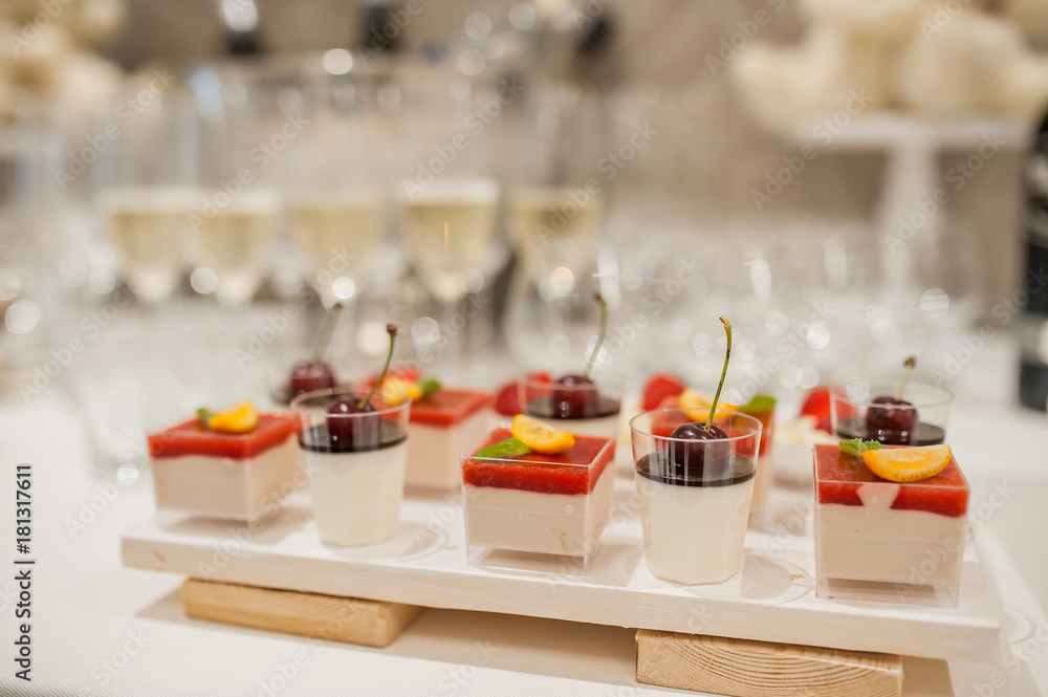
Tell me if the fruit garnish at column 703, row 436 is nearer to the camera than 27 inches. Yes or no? yes
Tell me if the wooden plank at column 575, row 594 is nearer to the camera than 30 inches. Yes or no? yes
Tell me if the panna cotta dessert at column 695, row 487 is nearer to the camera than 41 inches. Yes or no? yes
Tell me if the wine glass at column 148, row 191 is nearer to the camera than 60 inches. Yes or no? yes
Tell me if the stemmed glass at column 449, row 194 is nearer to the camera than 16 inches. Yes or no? no
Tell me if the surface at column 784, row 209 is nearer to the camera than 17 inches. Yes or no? no
